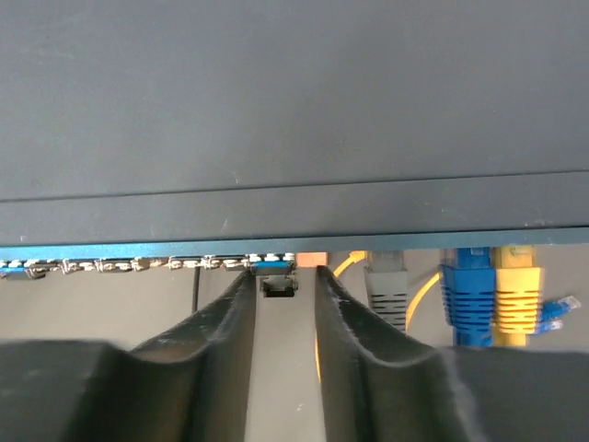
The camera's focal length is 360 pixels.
The surface at (226, 218) is at a depth of 11.4 centimetres.
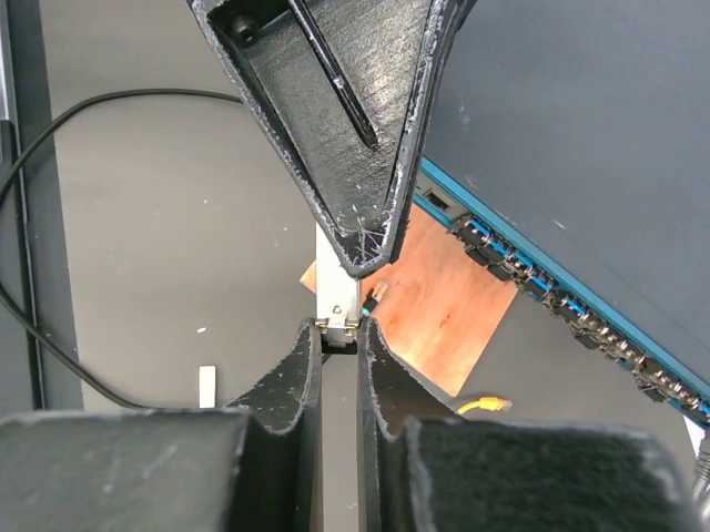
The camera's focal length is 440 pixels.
The surface at (693, 266) is at a depth of 23.4 centimetres.
